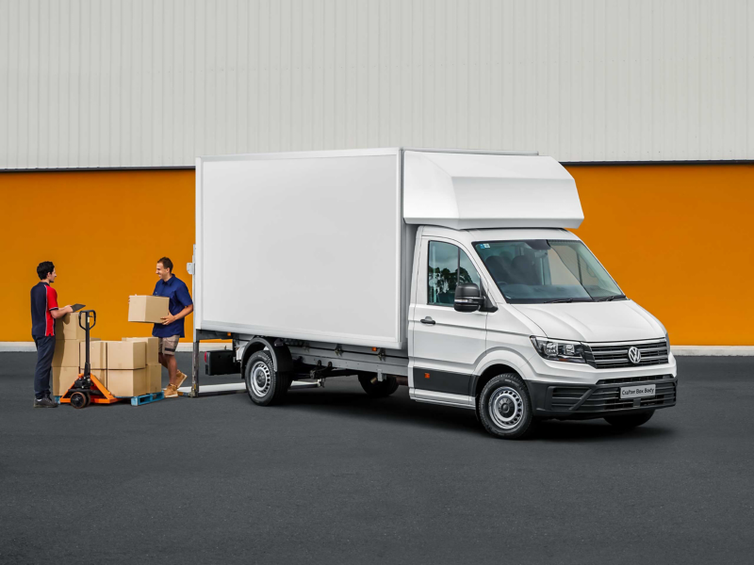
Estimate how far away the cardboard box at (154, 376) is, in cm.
1481.2
